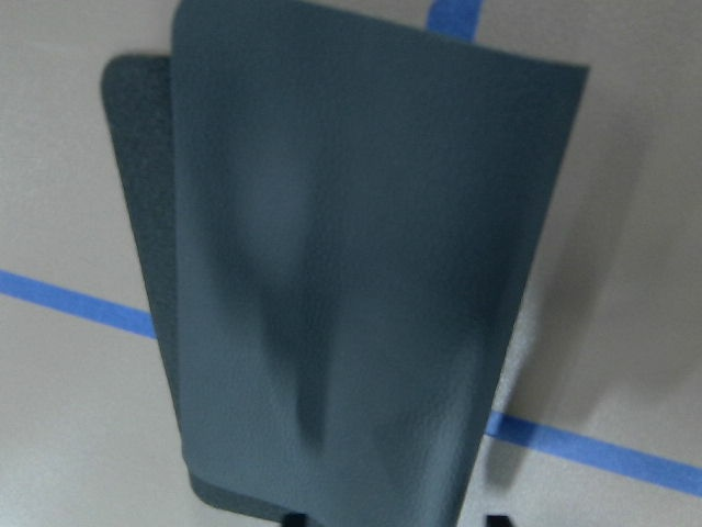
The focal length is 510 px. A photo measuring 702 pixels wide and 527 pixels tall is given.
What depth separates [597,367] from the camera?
0.426 ft

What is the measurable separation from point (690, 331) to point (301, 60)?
10.9 cm

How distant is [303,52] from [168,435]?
0.482 ft

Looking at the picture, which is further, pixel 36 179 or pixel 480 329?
pixel 36 179

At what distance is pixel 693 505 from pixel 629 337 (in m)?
0.060

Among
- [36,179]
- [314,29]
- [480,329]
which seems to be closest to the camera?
[314,29]

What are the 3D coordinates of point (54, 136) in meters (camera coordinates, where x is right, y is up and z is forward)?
(-0.082, 0.035, 0.139)

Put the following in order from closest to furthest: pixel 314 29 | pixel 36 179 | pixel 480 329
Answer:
pixel 314 29 → pixel 480 329 → pixel 36 179

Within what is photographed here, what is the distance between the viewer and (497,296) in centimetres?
11.9

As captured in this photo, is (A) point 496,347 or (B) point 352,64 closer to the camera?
(B) point 352,64

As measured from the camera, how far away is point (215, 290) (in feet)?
0.464

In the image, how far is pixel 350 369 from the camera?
0.455 feet

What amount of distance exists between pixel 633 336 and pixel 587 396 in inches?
0.86

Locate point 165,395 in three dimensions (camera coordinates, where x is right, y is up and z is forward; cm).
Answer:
(-6.5, -4.7, 17.7)

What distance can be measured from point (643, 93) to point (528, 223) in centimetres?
3.3

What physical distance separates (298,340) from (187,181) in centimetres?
5.2

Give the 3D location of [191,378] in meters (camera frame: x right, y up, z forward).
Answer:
(-0.051, -0.037, 0.162)

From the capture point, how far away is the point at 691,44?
9.3 centimetres

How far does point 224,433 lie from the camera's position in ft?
0.555

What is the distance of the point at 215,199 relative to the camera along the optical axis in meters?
0.128

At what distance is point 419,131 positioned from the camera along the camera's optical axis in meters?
0.106

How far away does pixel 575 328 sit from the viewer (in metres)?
0.126
